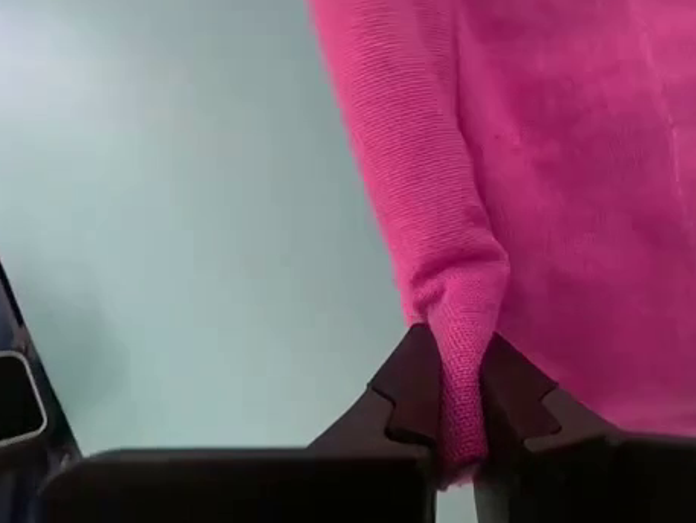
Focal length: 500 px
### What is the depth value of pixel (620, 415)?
Somewhere near 11 cm.

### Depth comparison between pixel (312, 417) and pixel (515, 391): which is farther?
Pixel (312, 417), I'd say.

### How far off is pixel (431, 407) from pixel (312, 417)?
Just about 9 cm.

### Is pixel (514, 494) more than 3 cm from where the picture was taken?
yes

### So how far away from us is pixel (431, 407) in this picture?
I'd say 7 cm.

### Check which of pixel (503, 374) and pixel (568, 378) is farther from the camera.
It's pixel (568, 378).

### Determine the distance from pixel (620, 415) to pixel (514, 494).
They're about 6 cm apart.

